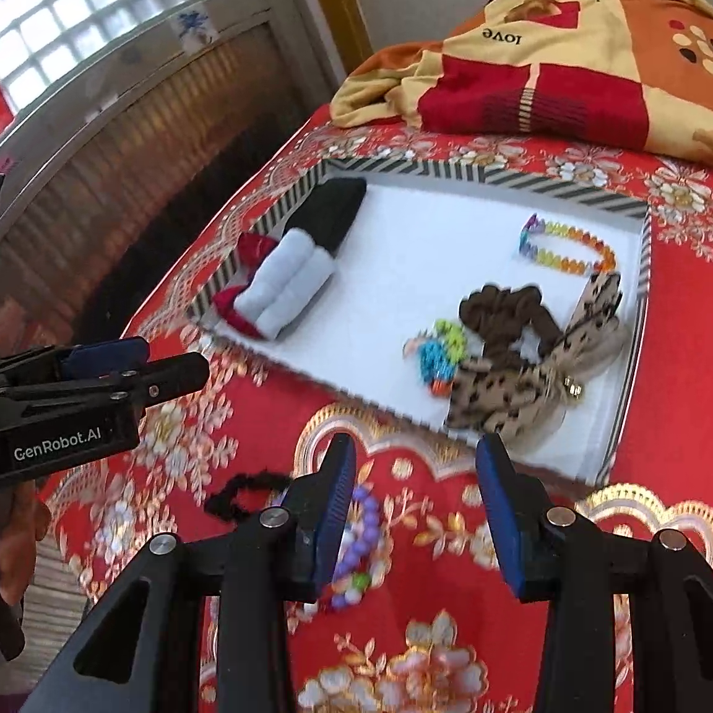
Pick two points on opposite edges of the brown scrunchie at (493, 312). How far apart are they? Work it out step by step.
True size ~ 4.5 cm
Edge pixels: (482, 339), (543, 305)
Size in pixels = sqrt((543 - 482)**2 + (339 - 305)**2) = 70 px
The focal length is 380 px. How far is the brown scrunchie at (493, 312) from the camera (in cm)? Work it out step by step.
Depth = focal length * true size / size in pixels = 380 * 4.5 / 70 = 24.4 cm
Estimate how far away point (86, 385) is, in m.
0.104
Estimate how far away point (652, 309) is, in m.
0.236
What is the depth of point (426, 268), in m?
0.296
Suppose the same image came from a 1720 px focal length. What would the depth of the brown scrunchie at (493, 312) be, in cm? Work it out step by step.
Depth = focal length * true size / size in pixels = 1720 * 4.5 / 70 = 110.6 cm
